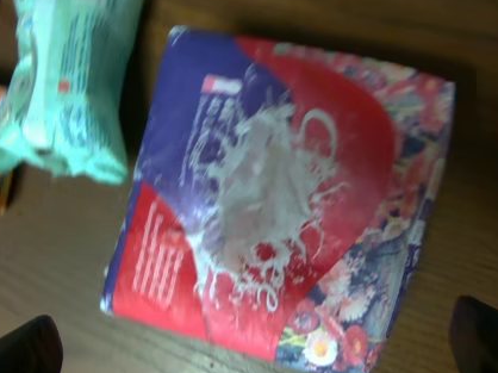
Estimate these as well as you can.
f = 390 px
<question>I'd like to know the width of the pink-and-purple packet.
[1] 4.2 centimeters [2] 2.5 centimeters [3] 11.8 centimeters [4] 7.0 centimeters</question>
<answer>3</answer>
<question>What's the z-distance of the pink-and-purple packet from the camera?
[1] 120.5 centimeters [2] 14.9 centimeters [3] 30.0 centimeters [4] 60.1 centimeters</question>
<answer>2</answer>
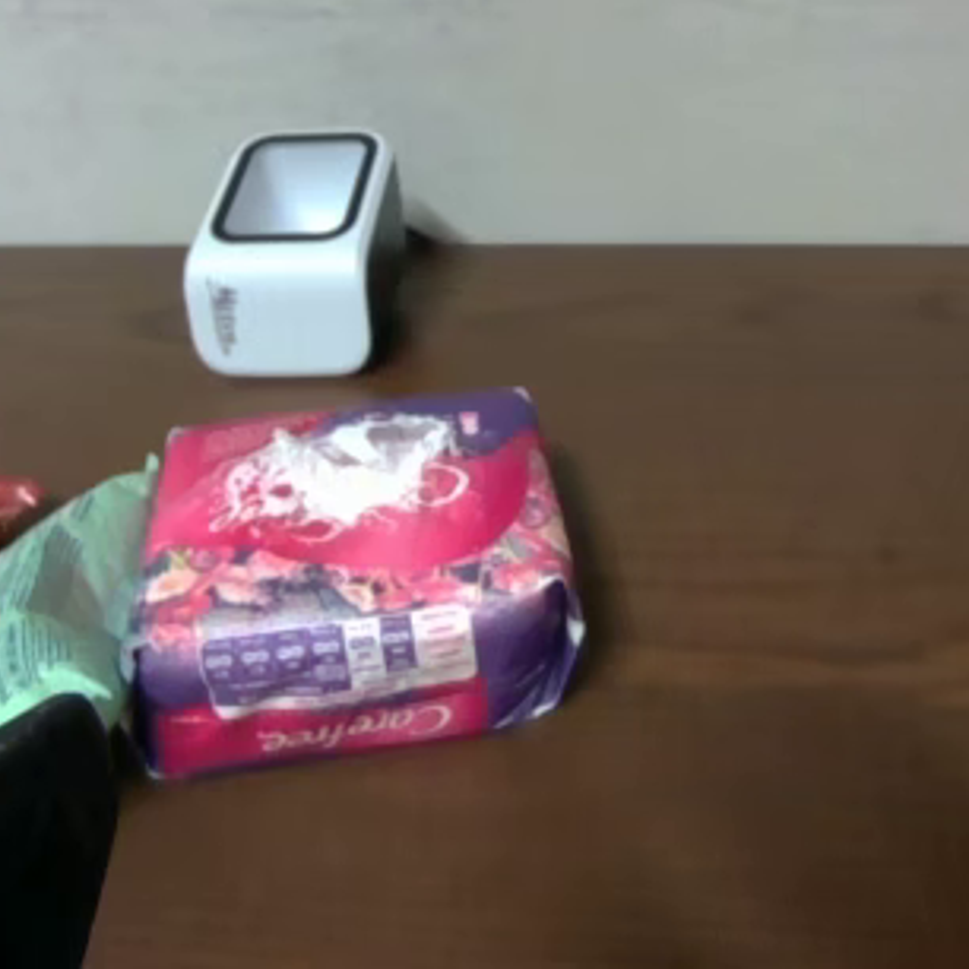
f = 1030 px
<question>What's the z-distance of the pink-and-purple packet from the camera?
[1] 205.2 centimeters [2] 54.7 centimeters [3] 28.2 centimeters [4] 105.9 centimeters</question>
<answer>3</answer>
